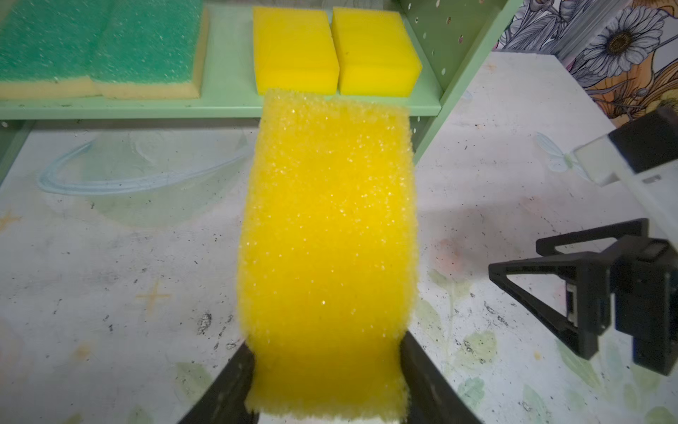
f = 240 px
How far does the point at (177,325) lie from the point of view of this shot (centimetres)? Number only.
23.5

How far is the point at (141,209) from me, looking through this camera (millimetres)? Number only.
282

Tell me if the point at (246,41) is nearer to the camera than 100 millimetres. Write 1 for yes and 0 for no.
0

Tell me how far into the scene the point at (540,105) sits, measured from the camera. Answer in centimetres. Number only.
47.3

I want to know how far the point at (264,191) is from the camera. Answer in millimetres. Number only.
91

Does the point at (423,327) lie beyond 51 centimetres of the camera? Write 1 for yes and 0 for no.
0

